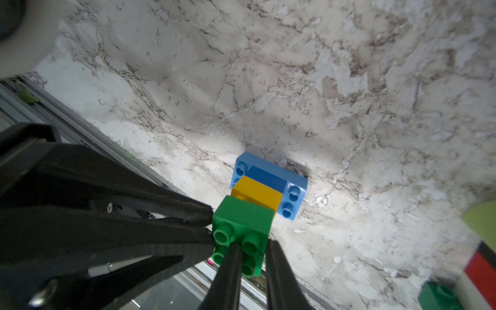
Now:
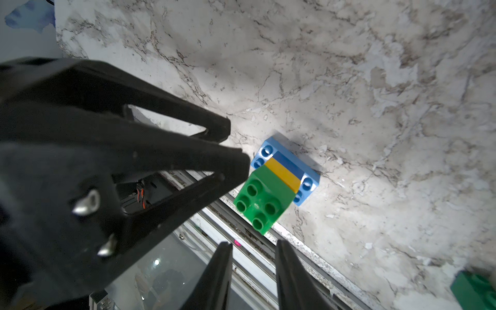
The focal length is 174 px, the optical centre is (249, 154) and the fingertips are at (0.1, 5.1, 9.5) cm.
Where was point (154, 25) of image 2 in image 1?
[101, 37]
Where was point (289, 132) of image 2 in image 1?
[248, 146]
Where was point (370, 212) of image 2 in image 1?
[335, 226]
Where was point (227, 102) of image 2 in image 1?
[183, 117]
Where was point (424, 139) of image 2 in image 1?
[380, 150]
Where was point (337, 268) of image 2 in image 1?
[310, 282]
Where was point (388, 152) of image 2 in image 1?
[347, 164]
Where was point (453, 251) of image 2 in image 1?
[418, 262]
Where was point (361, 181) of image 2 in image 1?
[323, 195]
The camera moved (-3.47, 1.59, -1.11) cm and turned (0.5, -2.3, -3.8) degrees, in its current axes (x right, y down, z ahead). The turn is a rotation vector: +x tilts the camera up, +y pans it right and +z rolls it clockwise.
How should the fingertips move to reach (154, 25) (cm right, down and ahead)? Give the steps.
Match in image 1: (101, 37)
Lens distortion: small
Without the rotation = (101, 37) rotated by (-0.5, 2.3, 3.8) degrees = (121, 34)
Disparity in x = 121 - 154 = -33 px
Pixels from centre = 121 - 249 = -128 px
Depth = (focal length * move right - pixels from centre * move ahead) / disparity = (174 * (-3.47) - (-128) * (-1.11)) / (-33) = (-603.78 - 142.08) / (-33) = -745.86 / (-33) = 22.6 cm
Right of the camera: about -12.3 cm
Down from the camera: about -15.6 cm
Offset = (right, down, depth) - fingertips = (-12.3, -15.6, 22.6) - (0.1, 5.1, 9.5) = (-12.4, -20.7, 13.1) cm
Between the fingers? no
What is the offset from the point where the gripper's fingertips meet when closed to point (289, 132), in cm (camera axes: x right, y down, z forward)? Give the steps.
Match in image 1: (248, 146)
Lens distortion: small
Without the rotation = (248, 146) rotated by (-0.5, 2.3, 3.8) degrees = (255, 148)
Disparity in x = 255 - 289 = -34 px
Pixels from centre = 255 - 249 = 6 px
Depth = (focal length * move right - pixels from centre * move ahead) / disparity = (174 * (-3.47) - 6 * (-1.11)) / (-34) = (-603.78 - (-6.66)) / (-34) = -597.12 / (-34) = 17.6 cm
Right of the camera = (x - centre x) * depth / focal length = (289 - 249) * 17.6 / 174 = 4.0 cm
Down from the camera = (y - centre y) * depth / focal length = (132 - 154) * 17.6 / 174 = -2.2 cm
Offset = (right, down, depth) - fingertips = (4.0, -2.2, 17.6) - (0.1, 5.1, 9.5) = (3.9, -7.3, 8.1) cm
Between the fingers? no
